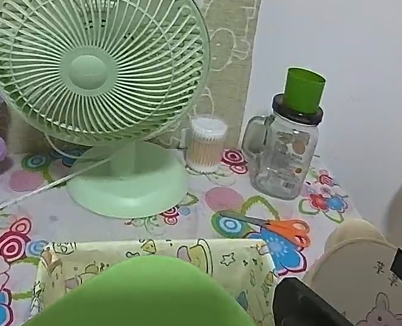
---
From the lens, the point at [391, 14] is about 0.58 metres away.
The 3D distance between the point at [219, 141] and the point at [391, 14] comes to 0.42 metres.
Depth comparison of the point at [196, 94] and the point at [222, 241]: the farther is the point at [196, 94].
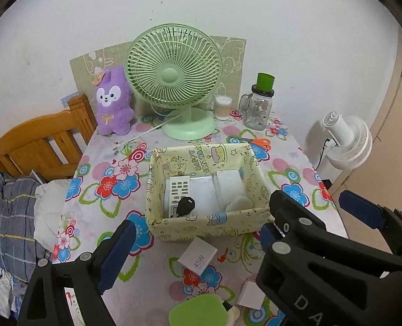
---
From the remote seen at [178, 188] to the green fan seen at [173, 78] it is 0.23 metres.
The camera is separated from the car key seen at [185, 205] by 0.30 metres.
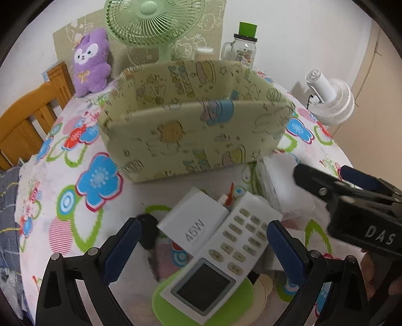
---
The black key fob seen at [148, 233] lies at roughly 0.15 metres from the camera.
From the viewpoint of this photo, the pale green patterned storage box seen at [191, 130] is 0.13 metres away.
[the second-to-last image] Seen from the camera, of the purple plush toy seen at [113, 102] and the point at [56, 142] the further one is the point at [56, 142].
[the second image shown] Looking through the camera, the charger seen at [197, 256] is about 0.25 metres away.
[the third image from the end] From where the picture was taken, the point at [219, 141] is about 0.55 metres away.
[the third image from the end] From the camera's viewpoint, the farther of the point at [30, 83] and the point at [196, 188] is the point at [196, 188].
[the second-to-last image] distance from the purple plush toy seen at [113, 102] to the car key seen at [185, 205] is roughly 0.38 metres
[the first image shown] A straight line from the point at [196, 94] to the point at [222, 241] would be 0.15 metres long.
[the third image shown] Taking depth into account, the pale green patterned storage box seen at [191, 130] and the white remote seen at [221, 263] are 0.11 metres apart.
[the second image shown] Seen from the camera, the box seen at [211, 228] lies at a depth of 0.24 metres.
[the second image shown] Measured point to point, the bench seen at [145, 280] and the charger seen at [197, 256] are 0.11 metres apart.
